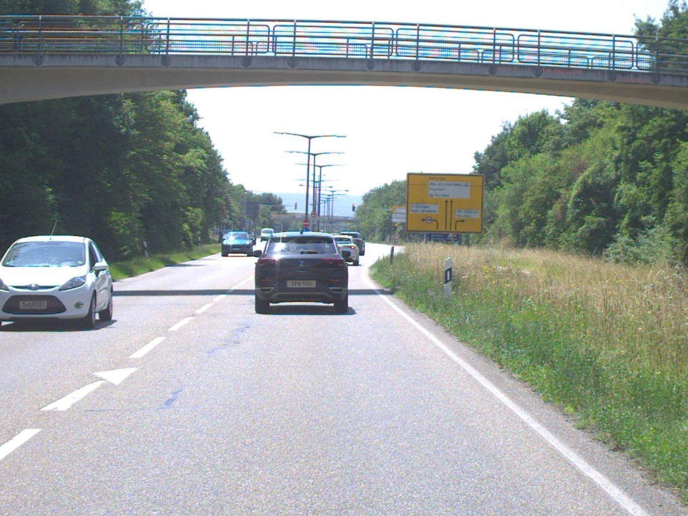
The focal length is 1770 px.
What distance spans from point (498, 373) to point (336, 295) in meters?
13.6

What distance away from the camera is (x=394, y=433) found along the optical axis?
13400mm

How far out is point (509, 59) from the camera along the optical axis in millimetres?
46741

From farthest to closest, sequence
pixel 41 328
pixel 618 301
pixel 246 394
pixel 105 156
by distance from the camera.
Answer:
pixel 105 156
pixel 41 328
pixel 618 301
pixel 246 394

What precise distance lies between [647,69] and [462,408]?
33.6 m

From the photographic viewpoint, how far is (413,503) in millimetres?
10057

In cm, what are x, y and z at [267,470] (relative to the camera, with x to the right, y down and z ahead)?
(-49, 135, 1134)

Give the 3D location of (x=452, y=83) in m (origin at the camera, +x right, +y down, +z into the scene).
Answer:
(3.00, -4.79, 49.11)

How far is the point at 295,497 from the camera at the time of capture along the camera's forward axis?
1019cm

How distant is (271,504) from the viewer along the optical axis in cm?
993

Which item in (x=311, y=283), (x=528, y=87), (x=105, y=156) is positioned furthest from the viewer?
(x=105, y=156)

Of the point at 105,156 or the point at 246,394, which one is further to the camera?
the point at 105,156

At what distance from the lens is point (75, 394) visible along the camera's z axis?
54.0ft

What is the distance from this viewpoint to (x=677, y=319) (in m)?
19.4

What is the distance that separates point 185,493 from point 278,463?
1.40m

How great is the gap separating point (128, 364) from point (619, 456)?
915 cm

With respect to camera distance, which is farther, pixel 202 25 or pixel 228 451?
pixel 202 25

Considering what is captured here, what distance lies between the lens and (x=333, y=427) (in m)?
13.9

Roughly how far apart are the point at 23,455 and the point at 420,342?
40.9 feet

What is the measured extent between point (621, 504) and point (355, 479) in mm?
1807

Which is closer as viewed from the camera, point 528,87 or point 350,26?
point 350,26

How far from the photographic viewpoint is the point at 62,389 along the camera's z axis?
16999 mm

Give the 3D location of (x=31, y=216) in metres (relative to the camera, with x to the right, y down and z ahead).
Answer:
(-10.64, -1.41, 60.32)
